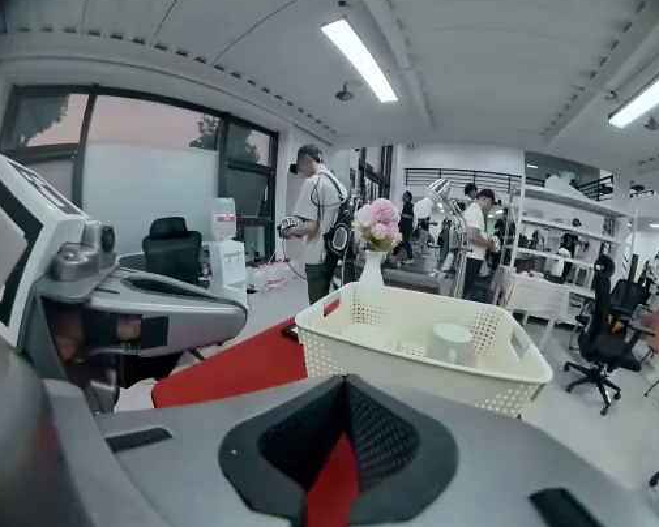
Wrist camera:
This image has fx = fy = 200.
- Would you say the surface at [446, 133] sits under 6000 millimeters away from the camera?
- yes
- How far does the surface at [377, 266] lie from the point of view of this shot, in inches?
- about 25.1 inches
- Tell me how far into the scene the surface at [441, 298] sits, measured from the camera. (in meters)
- about 0.384 meters
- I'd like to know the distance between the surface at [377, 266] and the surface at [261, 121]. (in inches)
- about 126.8 inches
